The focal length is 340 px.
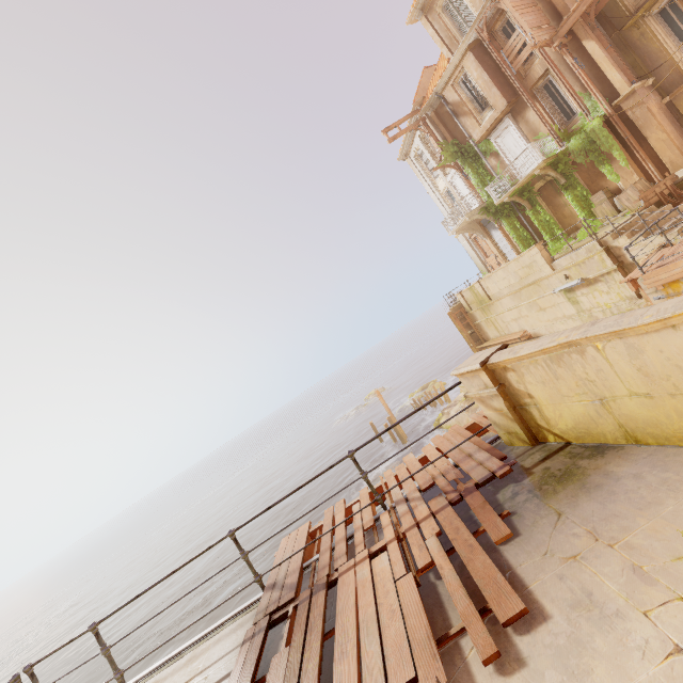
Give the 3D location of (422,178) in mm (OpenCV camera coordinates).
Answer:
(6780, -13694, 28734)

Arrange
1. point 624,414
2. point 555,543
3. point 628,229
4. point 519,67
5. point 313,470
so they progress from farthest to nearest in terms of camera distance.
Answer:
1. point 313,470
2. point 519,67
3. point 628,229
4. point 624,414
5. point 555,543

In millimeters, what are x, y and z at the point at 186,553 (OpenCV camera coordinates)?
(-20944, 28573, 46062)

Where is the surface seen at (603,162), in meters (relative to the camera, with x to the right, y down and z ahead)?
(12.95, -8.83, 16.88)

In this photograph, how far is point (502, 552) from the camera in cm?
295

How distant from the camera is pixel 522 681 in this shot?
6.51ft

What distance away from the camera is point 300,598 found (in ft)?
12.9

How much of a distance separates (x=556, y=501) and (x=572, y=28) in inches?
854

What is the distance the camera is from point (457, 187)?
25.4 metres

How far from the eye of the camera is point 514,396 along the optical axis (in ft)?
13.5

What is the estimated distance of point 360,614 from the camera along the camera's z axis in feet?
10.2

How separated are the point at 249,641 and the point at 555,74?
23914mm

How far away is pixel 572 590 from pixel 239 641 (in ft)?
12.6

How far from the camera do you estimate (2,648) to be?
64.9 meters

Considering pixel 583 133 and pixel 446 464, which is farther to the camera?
pixel 583 133

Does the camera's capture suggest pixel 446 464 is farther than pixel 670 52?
No

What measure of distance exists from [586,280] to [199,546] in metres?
51.6

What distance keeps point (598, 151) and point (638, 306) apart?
899cm

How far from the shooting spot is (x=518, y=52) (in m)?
18.2

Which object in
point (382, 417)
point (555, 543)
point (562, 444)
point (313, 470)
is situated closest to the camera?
point (555, 543)

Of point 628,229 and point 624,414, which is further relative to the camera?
point 628,229

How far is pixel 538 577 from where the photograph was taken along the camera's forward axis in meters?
2.52

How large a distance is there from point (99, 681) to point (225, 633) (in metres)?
34.1
